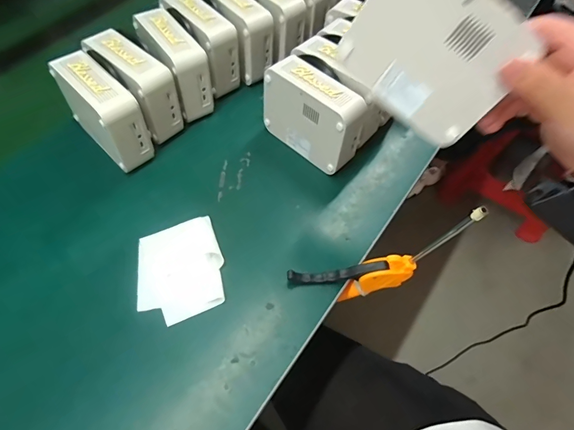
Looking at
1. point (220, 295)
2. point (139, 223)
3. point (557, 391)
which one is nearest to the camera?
point (220, 295)

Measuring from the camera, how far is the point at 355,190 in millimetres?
482

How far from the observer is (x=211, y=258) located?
408mm

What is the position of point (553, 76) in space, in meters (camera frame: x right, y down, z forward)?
(0.186, -0.096, 0.274)

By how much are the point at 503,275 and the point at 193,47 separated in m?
1.230

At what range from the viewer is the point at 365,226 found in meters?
0.454

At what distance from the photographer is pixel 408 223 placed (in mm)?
1340

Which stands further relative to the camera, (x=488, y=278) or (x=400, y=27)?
(x=488, y=278)

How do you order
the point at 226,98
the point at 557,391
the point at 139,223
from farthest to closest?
the point at 557,391 → the point at 226,98 → the point at 139,223

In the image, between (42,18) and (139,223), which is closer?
(139,223)

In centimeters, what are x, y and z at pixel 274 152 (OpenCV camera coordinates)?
(-1.8, -8.2, 50.5)

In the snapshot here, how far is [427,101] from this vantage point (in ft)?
1.037

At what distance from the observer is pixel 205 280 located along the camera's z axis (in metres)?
0.398

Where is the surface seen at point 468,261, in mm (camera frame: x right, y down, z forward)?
(636, 166, 1329)

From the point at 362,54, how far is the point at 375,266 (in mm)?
199

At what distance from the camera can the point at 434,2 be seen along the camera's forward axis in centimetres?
28.0

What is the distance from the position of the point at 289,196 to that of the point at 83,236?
245 mm

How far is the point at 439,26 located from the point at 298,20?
30.8cm

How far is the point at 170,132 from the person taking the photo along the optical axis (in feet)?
1.630

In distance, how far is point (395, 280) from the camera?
0.410m

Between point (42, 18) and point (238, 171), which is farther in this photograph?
point (42, 18)

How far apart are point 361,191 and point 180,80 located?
0.262 meters

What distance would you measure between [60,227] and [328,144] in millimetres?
328
